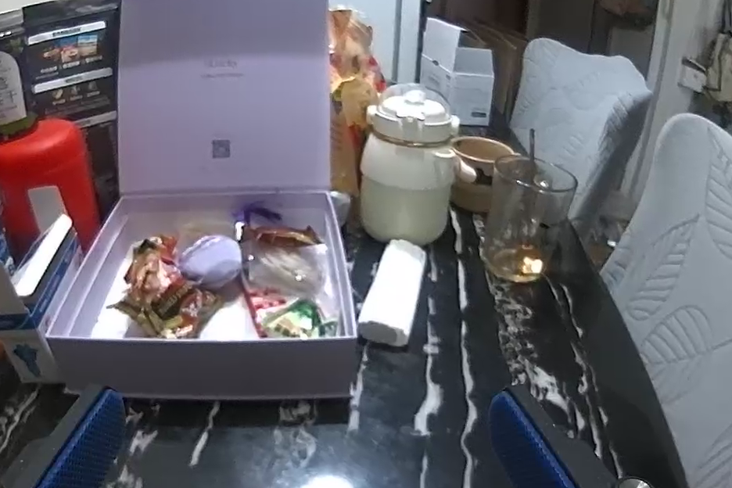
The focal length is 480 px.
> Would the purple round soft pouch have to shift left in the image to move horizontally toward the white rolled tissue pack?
no
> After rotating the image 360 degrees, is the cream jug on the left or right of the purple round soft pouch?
right
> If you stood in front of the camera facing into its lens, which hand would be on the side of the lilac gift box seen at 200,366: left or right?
right
